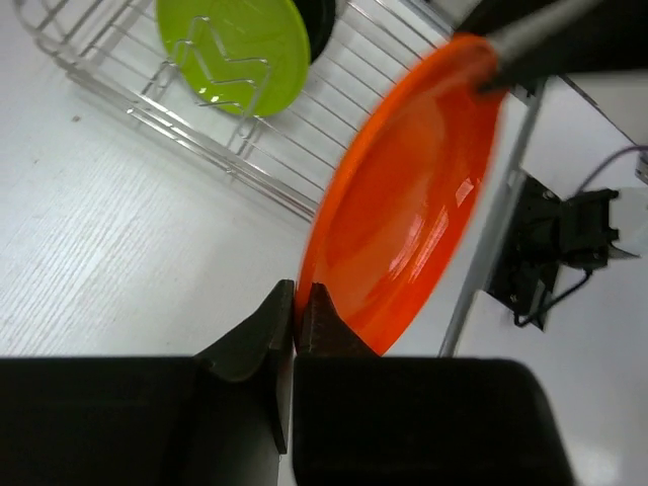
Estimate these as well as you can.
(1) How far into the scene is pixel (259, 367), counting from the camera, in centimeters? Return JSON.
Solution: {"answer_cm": 7.2}
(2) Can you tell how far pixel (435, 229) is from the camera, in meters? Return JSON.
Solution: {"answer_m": 0.218}
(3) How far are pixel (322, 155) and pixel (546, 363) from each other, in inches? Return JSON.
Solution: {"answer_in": 16.8}
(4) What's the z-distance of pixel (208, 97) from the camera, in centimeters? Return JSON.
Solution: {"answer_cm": 42.6}
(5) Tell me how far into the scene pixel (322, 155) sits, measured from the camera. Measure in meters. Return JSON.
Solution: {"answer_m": 0.475}
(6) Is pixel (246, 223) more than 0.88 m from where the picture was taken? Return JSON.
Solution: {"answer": false}
